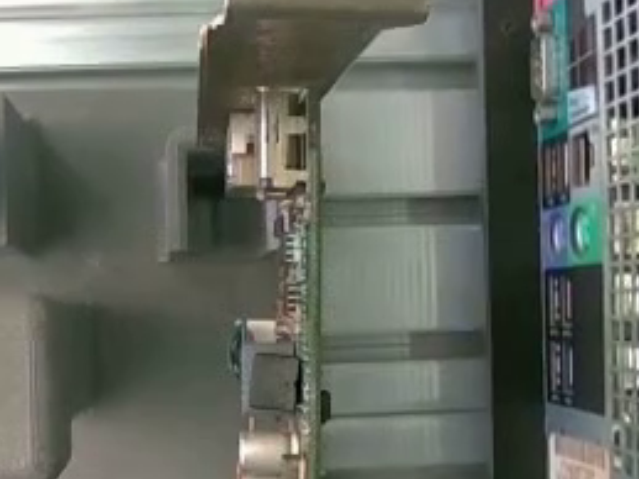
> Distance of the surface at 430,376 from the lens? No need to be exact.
29 centimetres
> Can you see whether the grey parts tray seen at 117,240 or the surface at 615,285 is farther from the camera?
the grey parts tray seen at 117,240
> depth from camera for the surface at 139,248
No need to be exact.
28 centimetres
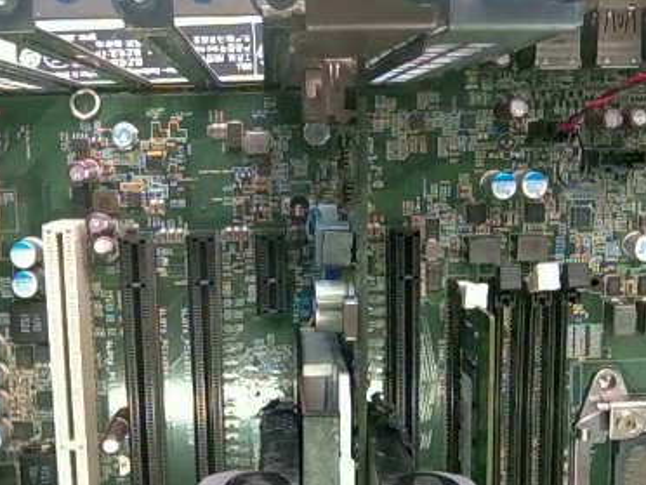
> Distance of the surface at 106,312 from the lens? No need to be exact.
21 centimetres
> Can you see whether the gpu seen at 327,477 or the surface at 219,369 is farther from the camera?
the surface at 219,369
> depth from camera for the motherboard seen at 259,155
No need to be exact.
21 centimetres
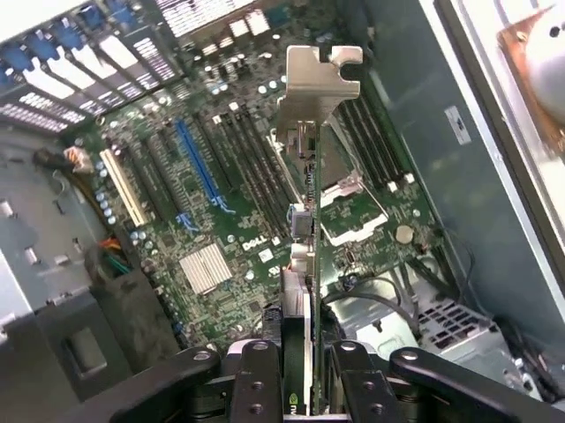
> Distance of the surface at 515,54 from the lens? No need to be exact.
40 centimetres
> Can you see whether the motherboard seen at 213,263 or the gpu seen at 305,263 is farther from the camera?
the motherboard
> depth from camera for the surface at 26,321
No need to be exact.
23 centimetres
